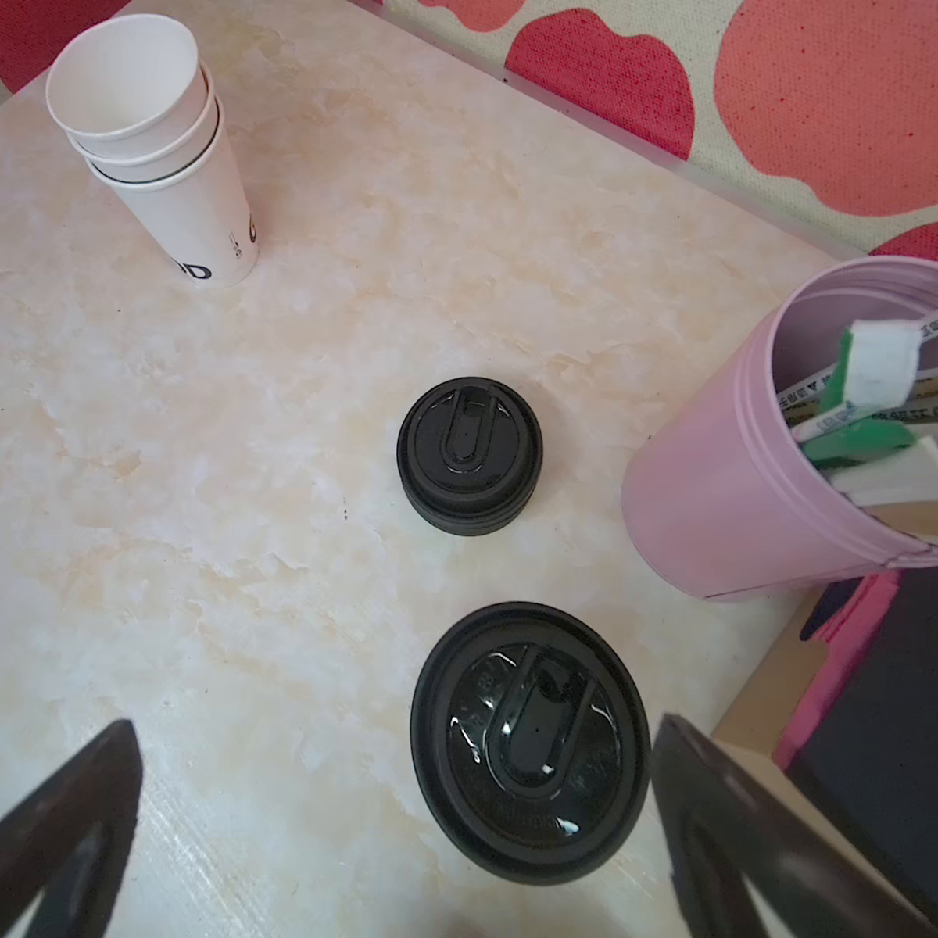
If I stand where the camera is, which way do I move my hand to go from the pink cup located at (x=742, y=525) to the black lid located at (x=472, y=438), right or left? Left.
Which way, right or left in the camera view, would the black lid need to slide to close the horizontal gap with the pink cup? Right.
